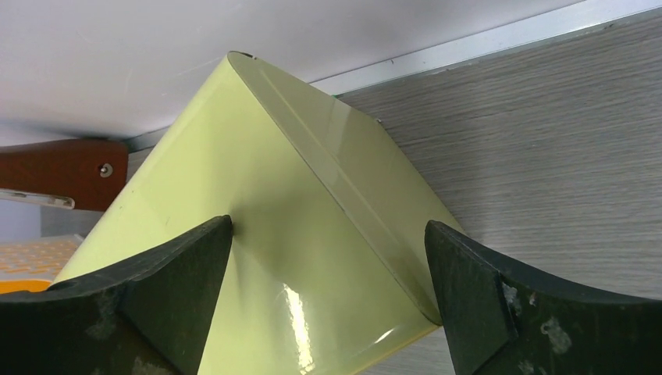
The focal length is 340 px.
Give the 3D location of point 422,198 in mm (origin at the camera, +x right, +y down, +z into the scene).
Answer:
(65, 7, 244)

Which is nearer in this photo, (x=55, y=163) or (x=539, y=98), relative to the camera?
(x=539, y=98)

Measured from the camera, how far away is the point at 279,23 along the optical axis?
10.09 inches

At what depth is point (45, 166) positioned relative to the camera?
1.444 ft

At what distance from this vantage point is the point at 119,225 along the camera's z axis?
184mm

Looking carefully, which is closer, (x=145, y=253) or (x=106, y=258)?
(x=145, y=253)

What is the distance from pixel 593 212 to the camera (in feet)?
0.808

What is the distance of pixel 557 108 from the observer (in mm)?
258

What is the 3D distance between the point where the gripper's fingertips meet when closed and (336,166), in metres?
0.028

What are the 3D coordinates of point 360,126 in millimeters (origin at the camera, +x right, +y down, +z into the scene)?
(20, -46, 250)

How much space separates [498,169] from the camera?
0.908ft

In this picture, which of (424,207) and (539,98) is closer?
(424,207)

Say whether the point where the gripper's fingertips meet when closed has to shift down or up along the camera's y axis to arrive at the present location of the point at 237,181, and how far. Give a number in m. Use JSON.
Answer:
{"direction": "up", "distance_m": 0.020}

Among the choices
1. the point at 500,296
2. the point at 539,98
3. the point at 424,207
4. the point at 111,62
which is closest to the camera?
the point at 500,296

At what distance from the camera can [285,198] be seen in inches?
5.55

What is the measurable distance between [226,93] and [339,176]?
6.1 cm

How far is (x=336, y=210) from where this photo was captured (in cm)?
13.3

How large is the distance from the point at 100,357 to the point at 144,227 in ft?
0.395

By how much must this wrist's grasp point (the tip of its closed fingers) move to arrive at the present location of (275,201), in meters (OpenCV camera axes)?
(-0.021, -0.012, -0.007)

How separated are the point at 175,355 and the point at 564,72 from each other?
0.308 m

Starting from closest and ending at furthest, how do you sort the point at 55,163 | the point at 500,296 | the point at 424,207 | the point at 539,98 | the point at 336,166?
the point at 500,296 → the point at 336,166 → the point at 424,207 → the point at 539,98 → the point at 55,163

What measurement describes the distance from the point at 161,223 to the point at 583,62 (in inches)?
12.14

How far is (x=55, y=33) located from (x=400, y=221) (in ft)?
0.923

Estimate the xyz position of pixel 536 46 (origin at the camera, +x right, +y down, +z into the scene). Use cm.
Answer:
(16.2, -11.3, 26.6)

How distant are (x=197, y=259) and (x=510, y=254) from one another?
0.248 metres

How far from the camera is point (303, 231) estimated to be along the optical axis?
0.139 metres

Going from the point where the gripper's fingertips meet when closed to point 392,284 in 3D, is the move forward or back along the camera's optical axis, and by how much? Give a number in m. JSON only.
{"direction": "back", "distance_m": 0.023}
